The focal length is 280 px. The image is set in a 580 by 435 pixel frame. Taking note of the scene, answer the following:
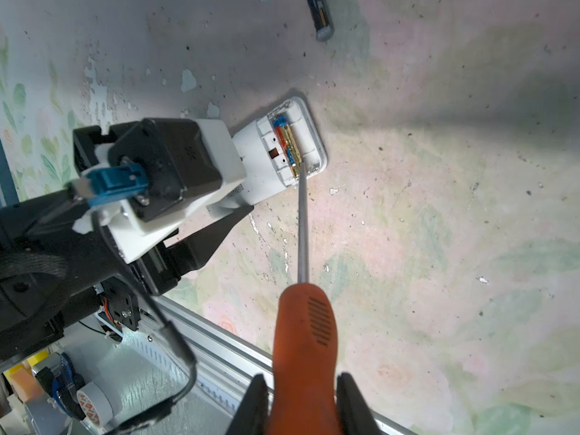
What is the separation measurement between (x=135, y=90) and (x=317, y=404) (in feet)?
1.081

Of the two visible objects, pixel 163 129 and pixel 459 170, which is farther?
pixel 459 170

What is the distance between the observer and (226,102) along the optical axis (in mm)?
245

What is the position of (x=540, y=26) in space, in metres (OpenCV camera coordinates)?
(0.122, -0.087, 0.136)

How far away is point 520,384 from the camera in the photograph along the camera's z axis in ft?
0.594

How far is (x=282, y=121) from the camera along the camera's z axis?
0.214 metres

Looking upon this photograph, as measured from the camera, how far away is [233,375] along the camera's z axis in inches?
13.84

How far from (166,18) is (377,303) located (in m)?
0.289

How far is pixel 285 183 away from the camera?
228 mm

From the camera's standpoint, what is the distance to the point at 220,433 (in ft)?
1.316

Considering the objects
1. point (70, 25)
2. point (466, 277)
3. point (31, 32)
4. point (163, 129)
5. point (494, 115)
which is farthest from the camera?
point (31, 32)

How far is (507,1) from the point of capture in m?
0.141

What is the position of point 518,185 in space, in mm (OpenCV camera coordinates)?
(130, -17, 156)

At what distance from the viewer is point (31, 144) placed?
0.462 m

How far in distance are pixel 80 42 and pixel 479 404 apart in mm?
499

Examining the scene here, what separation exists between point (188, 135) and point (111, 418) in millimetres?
760

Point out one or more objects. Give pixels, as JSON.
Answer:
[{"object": "screwdriver", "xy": [305, 334]}]

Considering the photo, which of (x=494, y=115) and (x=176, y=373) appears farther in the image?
(x=176, y=373)
